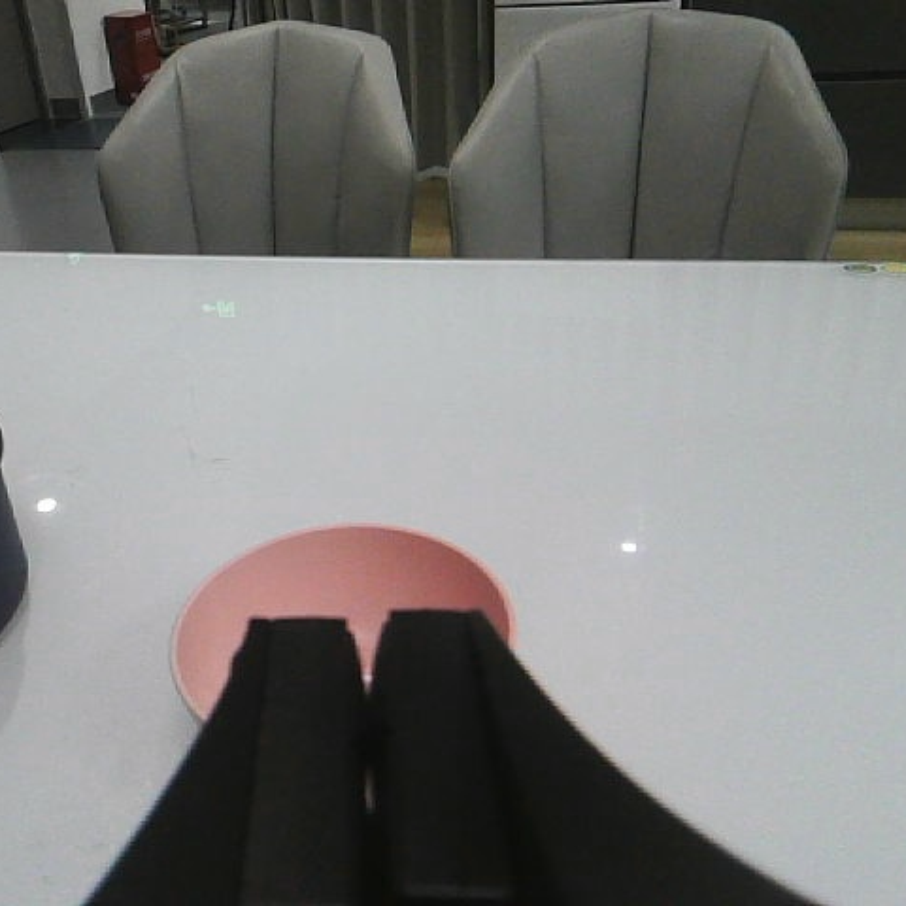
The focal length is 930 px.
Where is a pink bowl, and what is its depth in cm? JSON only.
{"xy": [357, 574], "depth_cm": 42.8}
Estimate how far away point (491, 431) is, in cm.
61.2
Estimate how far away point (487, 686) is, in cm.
10.0
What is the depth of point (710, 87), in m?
1.165
